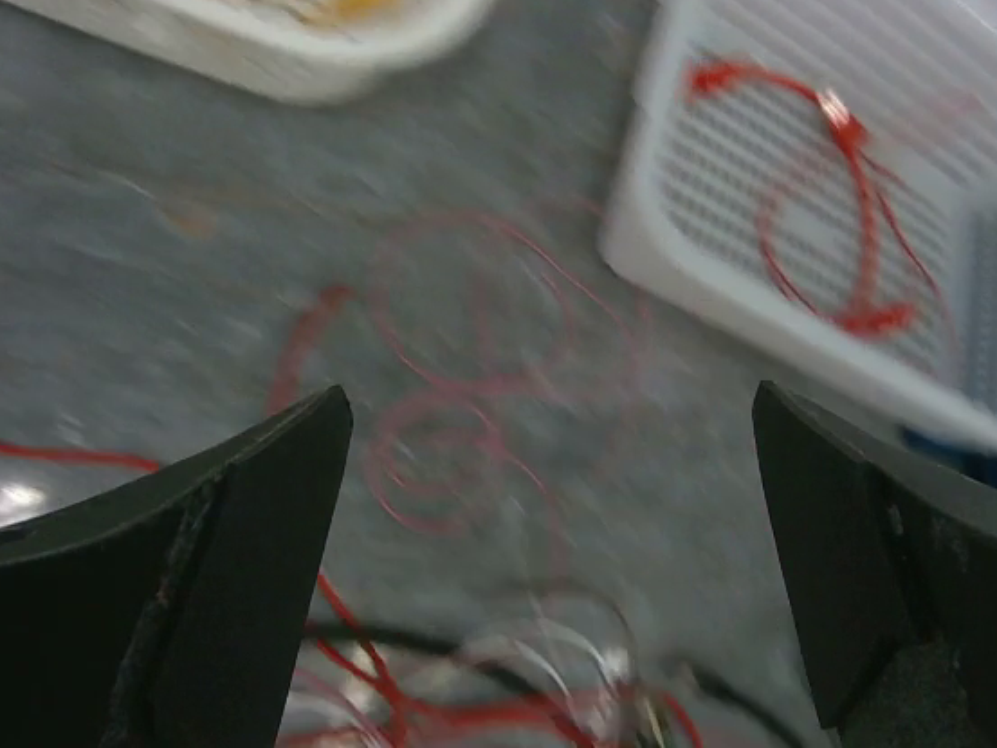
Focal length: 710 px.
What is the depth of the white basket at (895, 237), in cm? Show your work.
True size: about 24.7 cm
Endpoints: (829, 384), (991, 28)
Apparent size = sqrt((991 - 829)^2 + (384 - 28)^2) = 391 px
Distance = focal length * true size / apparent size = 710 * 24.7 / 391 = 44.9 cm
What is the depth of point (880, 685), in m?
0.093
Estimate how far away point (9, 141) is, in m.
0.274
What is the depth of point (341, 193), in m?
0.333
